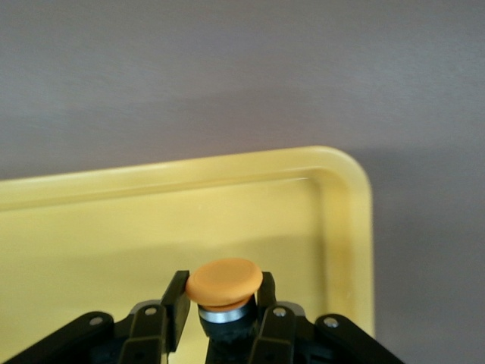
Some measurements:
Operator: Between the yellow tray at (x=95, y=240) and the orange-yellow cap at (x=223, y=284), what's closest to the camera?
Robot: That's the orange-yellow cap.
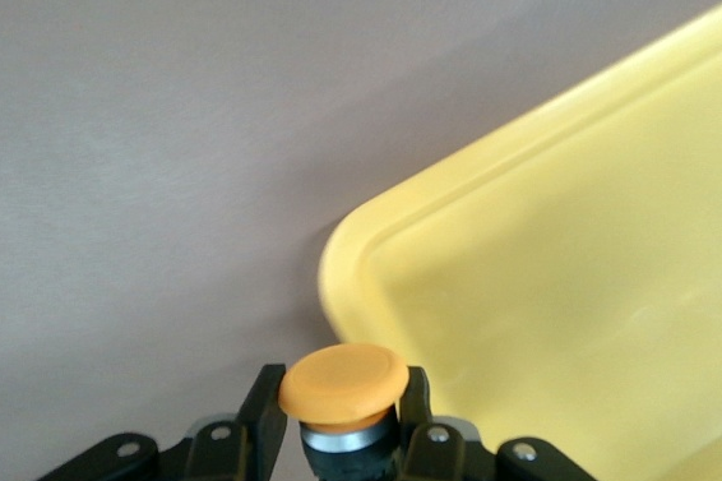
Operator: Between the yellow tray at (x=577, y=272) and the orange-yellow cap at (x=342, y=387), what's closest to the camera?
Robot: That's the orange-yellow cap.
